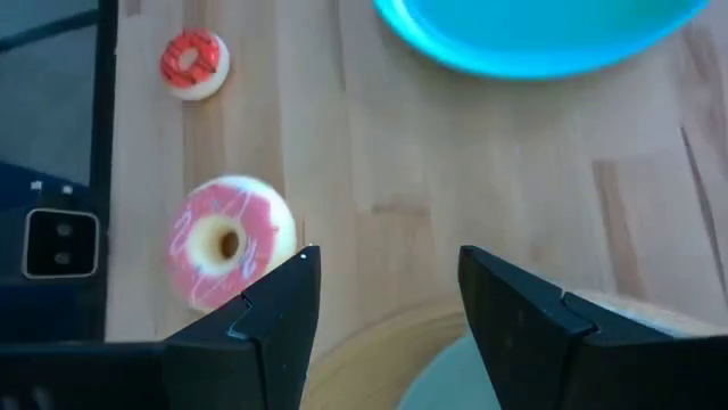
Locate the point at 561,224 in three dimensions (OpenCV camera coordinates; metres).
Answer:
(0.105, 0.011, 0.194)

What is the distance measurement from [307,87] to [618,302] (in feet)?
0.70

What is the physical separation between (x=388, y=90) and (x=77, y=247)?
22.7 cm

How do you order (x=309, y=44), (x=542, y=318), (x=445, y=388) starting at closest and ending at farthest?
(x=542, y=318)
(x=445, y=388)
(x=309, y=44)

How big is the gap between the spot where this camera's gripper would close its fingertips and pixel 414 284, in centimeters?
10.4

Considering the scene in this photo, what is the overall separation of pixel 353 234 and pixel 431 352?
7.8cm

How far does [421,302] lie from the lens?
0.20m

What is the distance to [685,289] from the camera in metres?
0.18

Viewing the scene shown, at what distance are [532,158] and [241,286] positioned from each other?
0.17 m

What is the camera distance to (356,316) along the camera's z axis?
0.700 ft

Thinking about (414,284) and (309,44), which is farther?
(309,44)

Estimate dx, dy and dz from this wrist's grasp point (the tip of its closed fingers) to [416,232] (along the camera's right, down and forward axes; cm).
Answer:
(2.1, -0.2, 10.3)

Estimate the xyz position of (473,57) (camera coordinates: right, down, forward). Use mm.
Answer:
(62, -80, 202)

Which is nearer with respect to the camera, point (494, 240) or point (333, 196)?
point (494, 240)

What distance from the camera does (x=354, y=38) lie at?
24.1cm

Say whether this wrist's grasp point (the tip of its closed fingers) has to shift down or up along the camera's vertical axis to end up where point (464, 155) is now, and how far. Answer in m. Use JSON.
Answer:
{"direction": "up", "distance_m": 0.046}

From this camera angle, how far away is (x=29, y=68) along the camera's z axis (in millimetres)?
311

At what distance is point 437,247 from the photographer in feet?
0.68

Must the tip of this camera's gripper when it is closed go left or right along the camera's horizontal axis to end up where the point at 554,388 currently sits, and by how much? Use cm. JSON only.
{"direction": "right", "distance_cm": 2.4}

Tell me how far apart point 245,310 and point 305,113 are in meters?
0.19

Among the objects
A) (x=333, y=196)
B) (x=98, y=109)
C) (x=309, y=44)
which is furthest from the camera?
(x=98, y=109)

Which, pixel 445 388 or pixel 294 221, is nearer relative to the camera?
pixel 445 388

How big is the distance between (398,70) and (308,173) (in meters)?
0.09

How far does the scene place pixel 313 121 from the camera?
23.9cm

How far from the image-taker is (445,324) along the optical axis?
0.653 ft

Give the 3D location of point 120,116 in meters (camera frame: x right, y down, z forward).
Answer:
(-0.183, -0.066, 0.279)

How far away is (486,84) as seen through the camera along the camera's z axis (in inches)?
8.48
